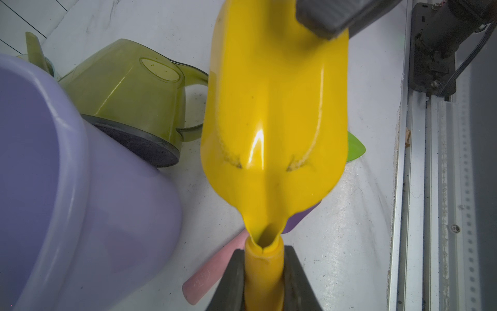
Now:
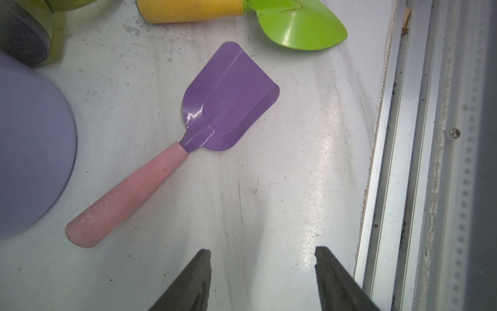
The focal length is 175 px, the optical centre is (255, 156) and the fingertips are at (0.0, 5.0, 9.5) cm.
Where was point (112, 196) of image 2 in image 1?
[212, 267]
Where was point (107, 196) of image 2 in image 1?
[209, 267]
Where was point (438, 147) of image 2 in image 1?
[443, 238]
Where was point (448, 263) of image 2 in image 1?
out of view
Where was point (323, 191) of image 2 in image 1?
[355, 270]
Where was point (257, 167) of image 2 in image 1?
[304, 246]
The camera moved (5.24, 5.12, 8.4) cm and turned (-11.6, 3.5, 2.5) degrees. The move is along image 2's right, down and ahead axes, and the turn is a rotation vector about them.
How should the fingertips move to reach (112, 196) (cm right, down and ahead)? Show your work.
Same point in image 1: (212, 267)
Lens distortion: small
Corrected for the turn = (212, 267) rotated by (11.6, -3.5, -2.5) degrees = (209, 225)
Shift in x = 209 - 112 = 97 px
Pixels from centre = 209 - 255 = -46 px
Depth = (focal length * move right - pixels from centre * move ahead) / shift = (175 * 5.24 - (-46) * 8.4) / 97 = (917 - (-386.4)) / 97 = 1303.4 / 97 = 13.4 cm
Right of the camera ≈ -11.1 cm
Down from the camera ≈ 2.9 cm
Offset = (right, down, depth) - fingertips = (-11.1, 2.9, 13.4) - (0.0, 5.0, 9.5) = (-11.1, -2.1, 3.9) cm
Would closing now pinch that exact spot? no
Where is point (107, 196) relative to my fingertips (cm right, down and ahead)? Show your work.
Same point in image 1: (209, 267)
Lens distortion: small
Corrected for the turn = (209, 267) rotated by (11.6, -3.5, -2.5) degrees = (206, 226)
Shift in x = 206 - 107 = 99 px
Pixels from centre = 206 - 255 = -49 px
Depth = (focal length * move right - pixels from centre * move ahead) / shift = (175 * 5.24 - (-49) * 8.4) / 99 = (917 - (-411.6)) / 99 = 1328.6 / 99 = 13.4 cm
Right of the camera ≈ -11.4 cm
Down from the camera ≈ 2.9 cm
Offset = (right, down, depth) - fingertips = (-11.4, 2.9, 13.4) - (0.0, 5.0, 9.5) = (-11.4, -2.1, 3.9) cm
Would closing now pinch that exact spot? no
